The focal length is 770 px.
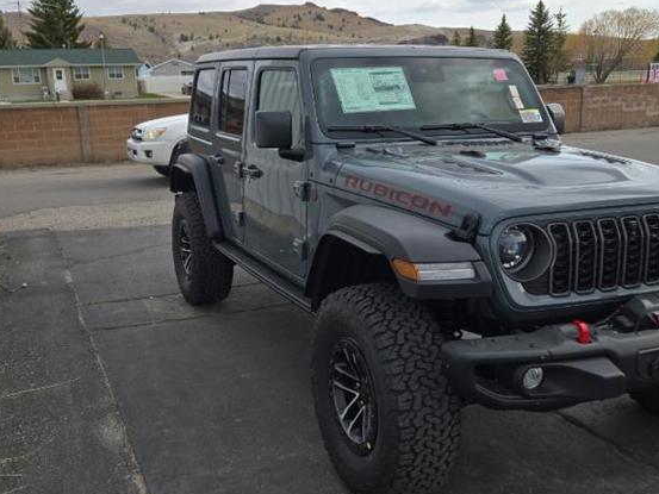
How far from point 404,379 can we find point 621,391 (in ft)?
2.61

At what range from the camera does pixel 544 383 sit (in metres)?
2.83

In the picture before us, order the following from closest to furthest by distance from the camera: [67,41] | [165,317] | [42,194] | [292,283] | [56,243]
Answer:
[292,283], [165,317], [56,243], [42,194], [67,41]

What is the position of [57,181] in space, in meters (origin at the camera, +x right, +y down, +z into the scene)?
(-5.04, -1.22, 14.32)

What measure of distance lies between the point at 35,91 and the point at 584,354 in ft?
236

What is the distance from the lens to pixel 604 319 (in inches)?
125

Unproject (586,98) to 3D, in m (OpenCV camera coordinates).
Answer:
(7.52, -4.36, 22.42)

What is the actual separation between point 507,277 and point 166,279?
15.1 feet

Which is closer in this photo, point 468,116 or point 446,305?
point 446,305

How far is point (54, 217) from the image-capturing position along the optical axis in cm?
1038

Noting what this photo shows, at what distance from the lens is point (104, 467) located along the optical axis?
362cm

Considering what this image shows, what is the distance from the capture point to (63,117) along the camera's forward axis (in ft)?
55.7

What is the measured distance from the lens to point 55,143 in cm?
1702

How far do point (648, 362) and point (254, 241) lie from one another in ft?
9.04

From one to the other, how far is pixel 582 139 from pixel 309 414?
18.2 meters

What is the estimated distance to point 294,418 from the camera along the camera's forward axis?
162 inches

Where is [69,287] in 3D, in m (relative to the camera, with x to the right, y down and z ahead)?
(-2.28, 0.35, 6.76)

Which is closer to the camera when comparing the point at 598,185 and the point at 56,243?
the point at 598,185

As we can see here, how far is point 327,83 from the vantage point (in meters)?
4.26

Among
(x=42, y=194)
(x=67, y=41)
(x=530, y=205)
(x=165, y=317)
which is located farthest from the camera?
(x=67, y=41)

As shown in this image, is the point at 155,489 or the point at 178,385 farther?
the point at 178,385

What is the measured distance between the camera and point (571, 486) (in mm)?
3431

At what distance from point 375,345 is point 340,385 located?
1.71 ft
